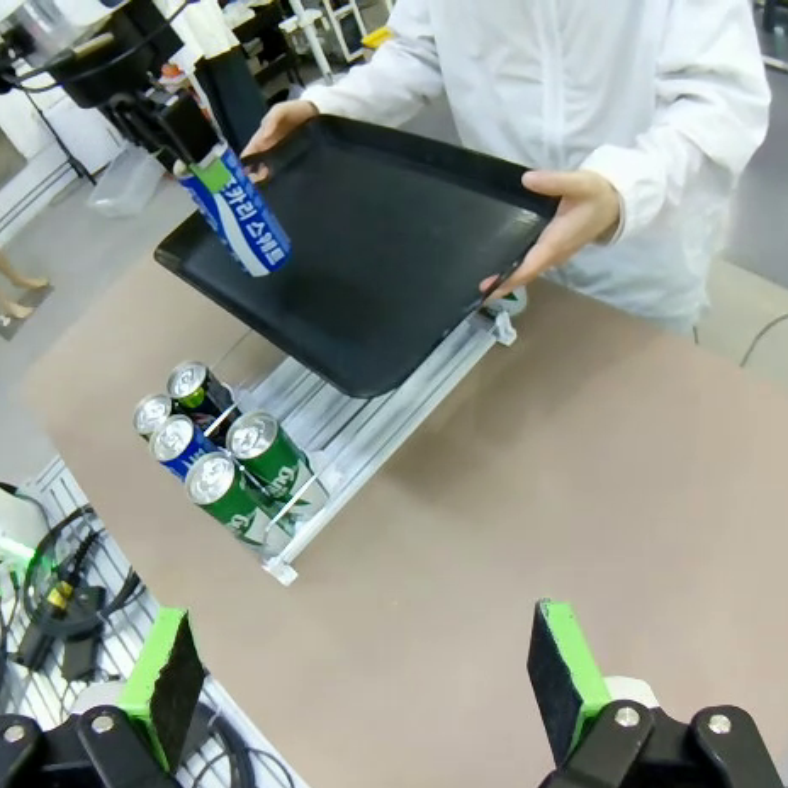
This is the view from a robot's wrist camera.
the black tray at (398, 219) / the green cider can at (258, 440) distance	10.5in
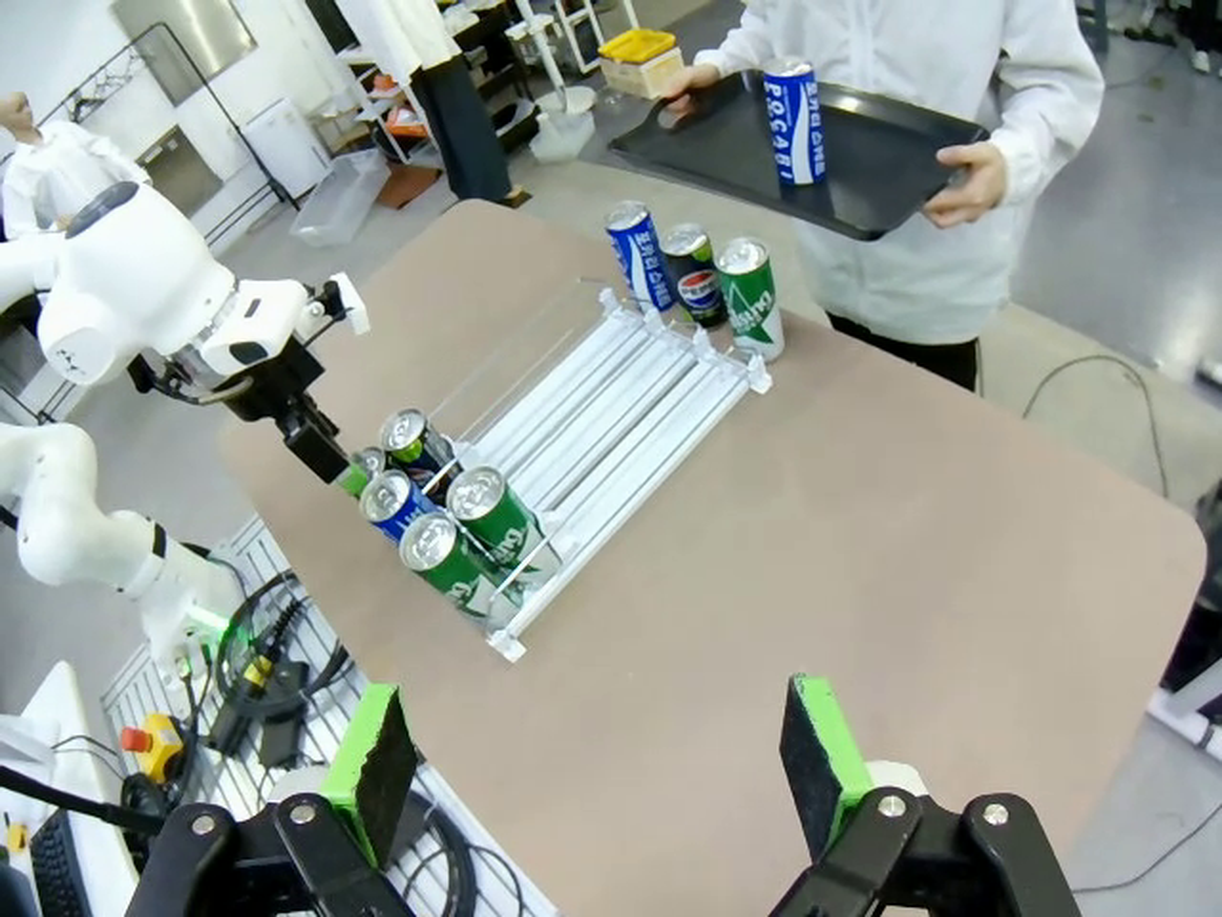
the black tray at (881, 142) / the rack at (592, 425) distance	16.7in
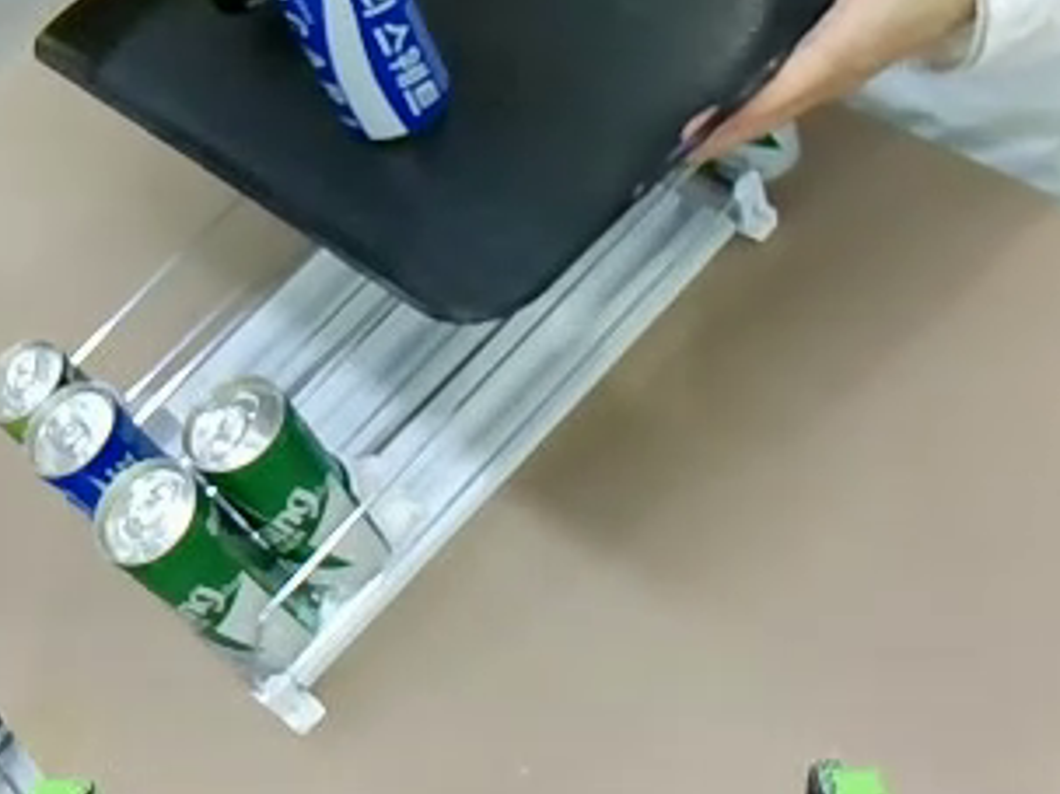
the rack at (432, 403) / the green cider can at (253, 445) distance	6.8in
